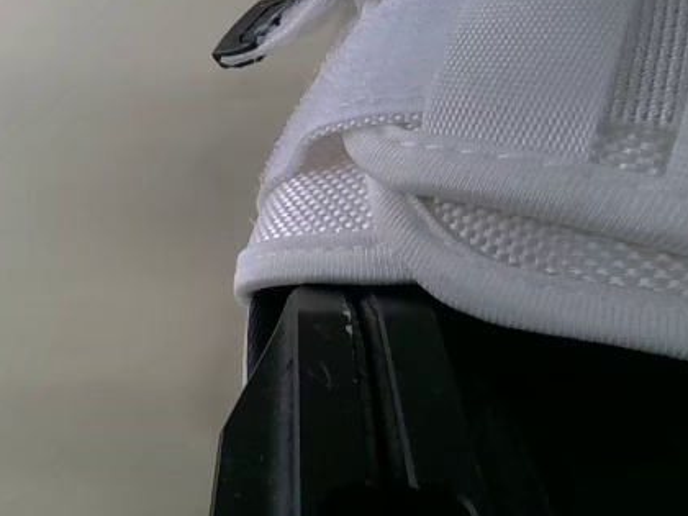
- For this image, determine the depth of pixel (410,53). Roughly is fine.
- 80 mm
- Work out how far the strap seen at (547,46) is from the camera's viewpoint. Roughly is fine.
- 73 mm
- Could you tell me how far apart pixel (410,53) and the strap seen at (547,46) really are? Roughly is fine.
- 16 mm
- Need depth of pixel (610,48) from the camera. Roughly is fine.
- 71 mm
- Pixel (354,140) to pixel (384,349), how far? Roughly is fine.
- 27 mm
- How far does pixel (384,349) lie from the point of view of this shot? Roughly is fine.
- 67 mm
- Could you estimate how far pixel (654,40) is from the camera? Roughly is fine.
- 71 mm
